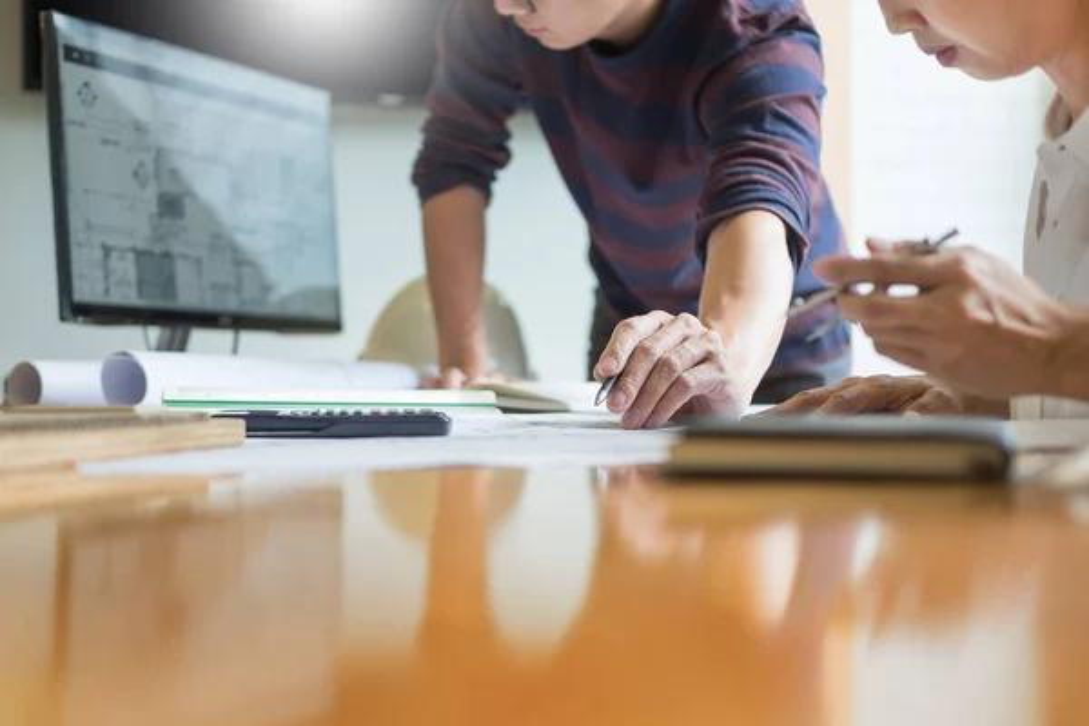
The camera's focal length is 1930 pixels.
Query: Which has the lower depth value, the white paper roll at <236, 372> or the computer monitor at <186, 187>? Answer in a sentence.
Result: The white paper roll is closer.
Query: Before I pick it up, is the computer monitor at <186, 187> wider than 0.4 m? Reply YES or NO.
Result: YES
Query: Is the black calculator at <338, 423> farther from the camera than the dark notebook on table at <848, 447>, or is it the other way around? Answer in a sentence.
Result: The black calculator is further.
